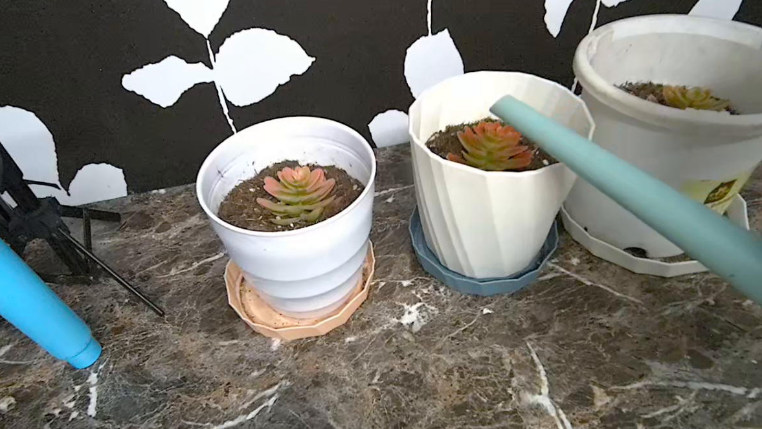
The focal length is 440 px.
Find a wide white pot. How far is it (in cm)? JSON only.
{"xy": [301, 267], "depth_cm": 30.6}
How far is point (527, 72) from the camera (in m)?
0.552
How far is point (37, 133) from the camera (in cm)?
46.8
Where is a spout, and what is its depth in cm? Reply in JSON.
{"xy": [741, 262], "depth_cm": 17.9}
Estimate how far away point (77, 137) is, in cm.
48.1
